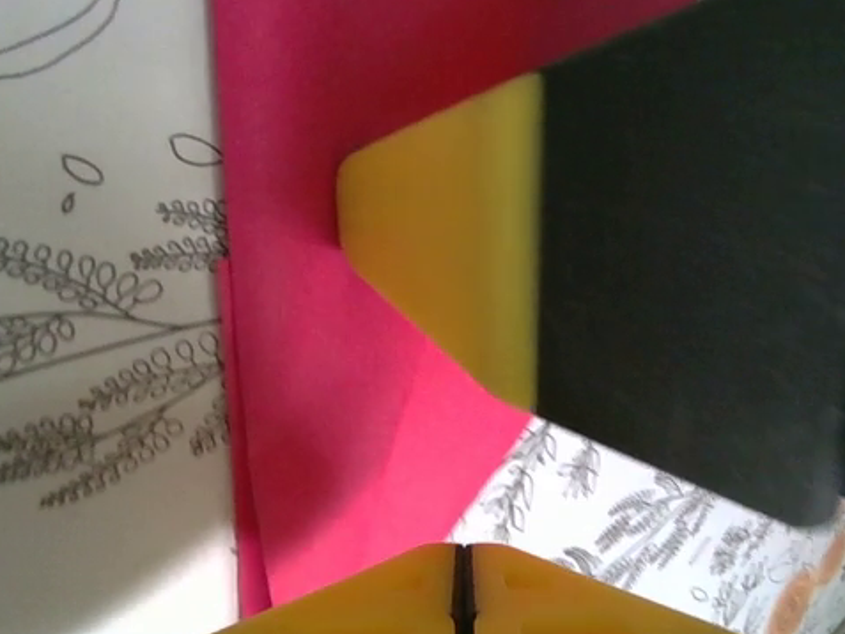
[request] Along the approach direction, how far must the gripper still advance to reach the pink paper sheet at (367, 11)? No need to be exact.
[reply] Approx. 0.03 m.
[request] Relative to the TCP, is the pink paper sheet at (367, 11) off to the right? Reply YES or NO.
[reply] NO.
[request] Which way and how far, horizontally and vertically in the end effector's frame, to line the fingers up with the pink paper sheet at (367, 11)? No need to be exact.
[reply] Left by 0.01 m and up by 0.07 m.
